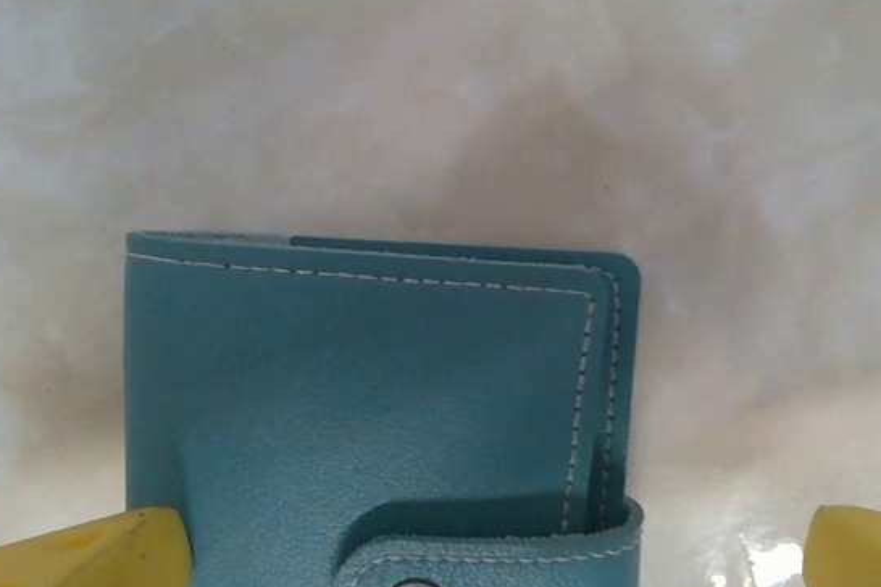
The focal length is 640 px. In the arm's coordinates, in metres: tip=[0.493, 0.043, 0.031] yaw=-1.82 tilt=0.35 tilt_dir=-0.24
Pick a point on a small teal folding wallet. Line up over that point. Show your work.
Small teal folding wallet: pixel (381, 428)
Going straight down, the gripper lands at: (498, 538)
Offset right in the picture ≈ -0.017 m
Offset up in the picture ≈ 0.016 m
Picture right, in the arm's axes = (cos(yaw), sin(yaw)) = (cos(-1.82), sin(-1.82)) = (-0.247, -0.969)
Picture up, in the arm's axes = (-sin(yaw), cos(yaw)) = (0.969, -0.247)
Move = offset right * picture right + offset up * picture up = -0.017 * (-0.247, -0.969) + 0.016 * (0.969, -0.247) = (0.020, 0.013) m
Goal = tip + move = (0.493, 0.043) + (0.020, 0.013) = (0.513, 0.056) m
Length of the move = sqrt(0.020^2 + 0.013^2) = 0.024 m
Lined up before the move (within 0.02 m)? 0.024 >= 0.02, so no
